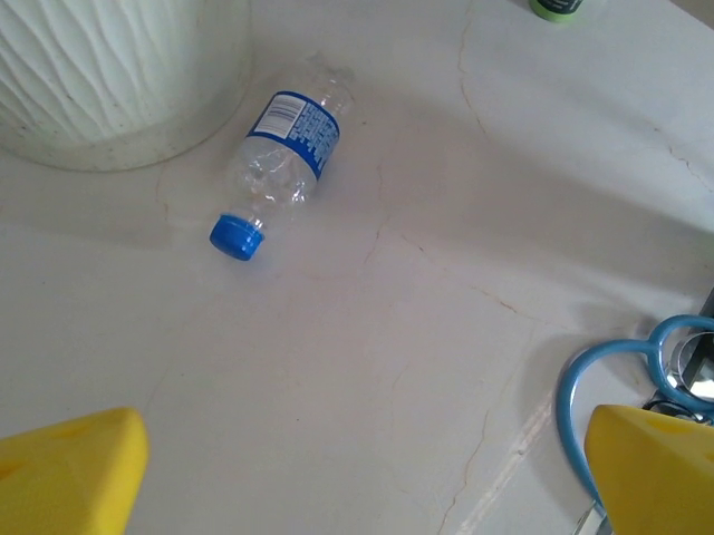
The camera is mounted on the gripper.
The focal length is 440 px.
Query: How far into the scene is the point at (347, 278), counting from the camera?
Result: 0.314 m
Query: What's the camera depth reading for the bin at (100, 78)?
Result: 0.237 m
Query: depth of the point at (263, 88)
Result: 0.365 m
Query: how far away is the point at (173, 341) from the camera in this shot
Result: 0.281 m
